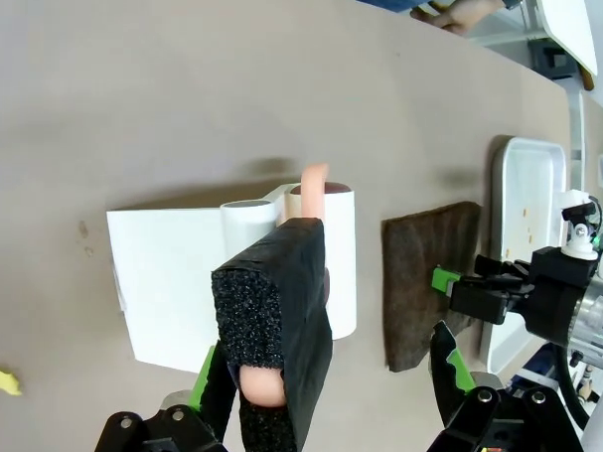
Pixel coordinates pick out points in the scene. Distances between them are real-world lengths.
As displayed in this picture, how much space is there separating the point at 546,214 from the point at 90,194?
0.72 meters

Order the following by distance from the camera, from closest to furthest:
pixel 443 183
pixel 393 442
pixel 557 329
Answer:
pixel 557 329
pixel 443 183
pixel 393 442

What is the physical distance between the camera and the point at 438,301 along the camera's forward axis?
0.39 m

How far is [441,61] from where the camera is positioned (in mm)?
356

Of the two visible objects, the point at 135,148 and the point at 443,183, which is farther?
the point at 443,183

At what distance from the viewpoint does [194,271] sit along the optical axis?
0.19m

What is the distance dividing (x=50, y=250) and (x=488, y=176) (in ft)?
1.58

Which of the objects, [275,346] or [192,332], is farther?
[192,332]

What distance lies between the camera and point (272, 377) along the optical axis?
4.19 inches

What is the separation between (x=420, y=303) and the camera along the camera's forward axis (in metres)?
0.37

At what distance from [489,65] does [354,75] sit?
0.27 metres

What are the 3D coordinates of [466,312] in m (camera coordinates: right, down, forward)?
(0.165, 0.086, 0.328)

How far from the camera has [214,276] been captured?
0.332 ft

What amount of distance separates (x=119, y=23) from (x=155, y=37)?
1.05 inches

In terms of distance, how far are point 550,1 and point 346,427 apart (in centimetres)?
99.2

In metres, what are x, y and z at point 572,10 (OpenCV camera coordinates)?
(0.847, -0.673, 0.737)

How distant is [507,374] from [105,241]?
726 millimetres

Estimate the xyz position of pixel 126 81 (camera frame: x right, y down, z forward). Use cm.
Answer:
(-10.9, -9.0, 19.4)

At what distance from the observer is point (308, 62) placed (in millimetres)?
264

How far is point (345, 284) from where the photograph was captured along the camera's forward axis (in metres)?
0.24

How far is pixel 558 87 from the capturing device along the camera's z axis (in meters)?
0.60

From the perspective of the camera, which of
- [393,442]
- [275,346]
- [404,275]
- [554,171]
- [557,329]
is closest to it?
[275,346]

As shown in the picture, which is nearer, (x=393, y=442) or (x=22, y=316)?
(x=22, y=316)
